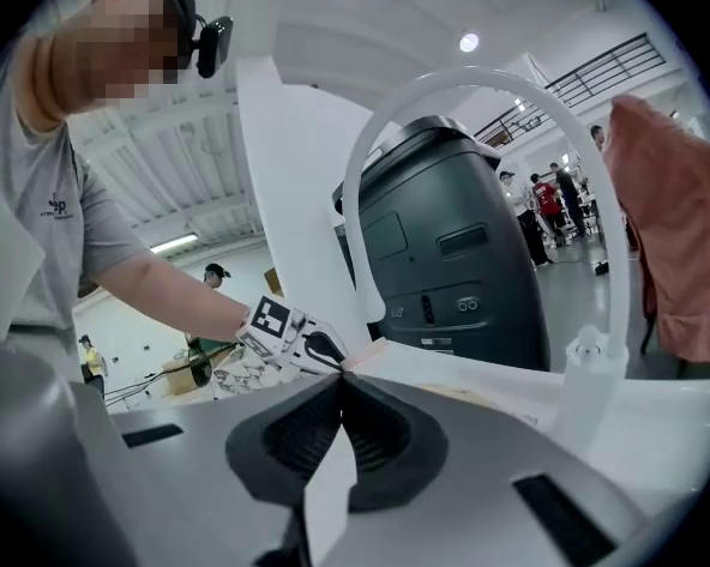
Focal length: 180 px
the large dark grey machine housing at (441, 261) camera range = 0.5 meters
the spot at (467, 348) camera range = 0.4 meters
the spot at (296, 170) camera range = 0.6 meters
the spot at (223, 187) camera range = 2.1 meters
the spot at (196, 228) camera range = 2.4 meters
